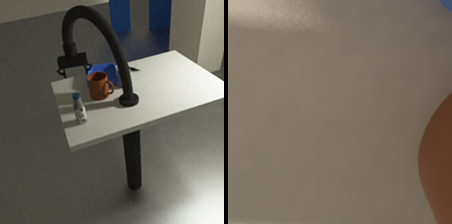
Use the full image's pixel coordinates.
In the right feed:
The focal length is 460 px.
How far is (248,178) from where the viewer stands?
8.36 inches

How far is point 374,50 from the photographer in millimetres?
190

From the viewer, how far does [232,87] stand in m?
0.193

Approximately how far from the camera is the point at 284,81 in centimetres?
19.3

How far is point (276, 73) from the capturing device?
192mm

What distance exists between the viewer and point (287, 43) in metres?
0.187

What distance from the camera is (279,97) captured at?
7.73 inches

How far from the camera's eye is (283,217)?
223 millimetres
